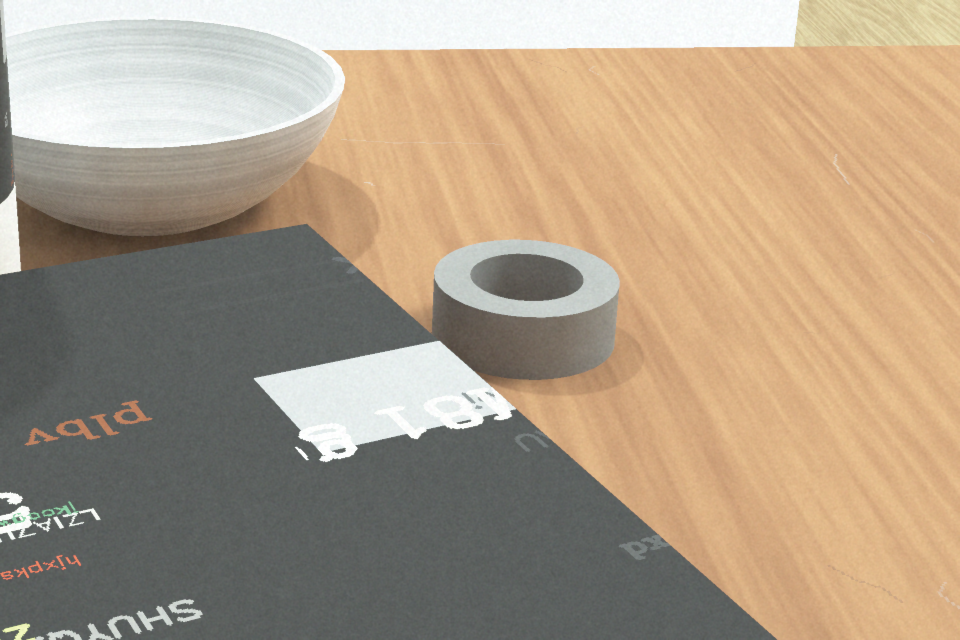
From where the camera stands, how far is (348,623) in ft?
1.176

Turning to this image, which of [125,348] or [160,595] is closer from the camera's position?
[160,595]

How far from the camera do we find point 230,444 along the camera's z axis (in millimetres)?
417

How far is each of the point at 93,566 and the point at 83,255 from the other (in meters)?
0.225

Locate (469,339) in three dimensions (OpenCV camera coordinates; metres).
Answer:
(-0.003, 0.005, 0.521)

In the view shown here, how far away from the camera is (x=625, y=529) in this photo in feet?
1.289

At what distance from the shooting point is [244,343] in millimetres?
461

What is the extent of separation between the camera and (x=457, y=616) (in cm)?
36.2

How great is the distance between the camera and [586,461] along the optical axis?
1.582ft

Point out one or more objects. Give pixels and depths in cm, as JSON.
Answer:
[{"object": "bowl", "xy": [162, 105], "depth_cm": 65.7}]

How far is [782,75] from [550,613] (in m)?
0.447

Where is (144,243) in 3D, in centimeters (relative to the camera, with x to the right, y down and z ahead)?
(-10.4, -2.4, 59.2)

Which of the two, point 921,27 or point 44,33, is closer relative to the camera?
point 44,33

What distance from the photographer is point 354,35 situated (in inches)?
114.11

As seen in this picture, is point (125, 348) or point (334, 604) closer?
point (334, 604)

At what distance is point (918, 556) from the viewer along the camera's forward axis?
449 mm

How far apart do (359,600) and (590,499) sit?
0.203ft

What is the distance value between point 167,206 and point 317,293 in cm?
9.8
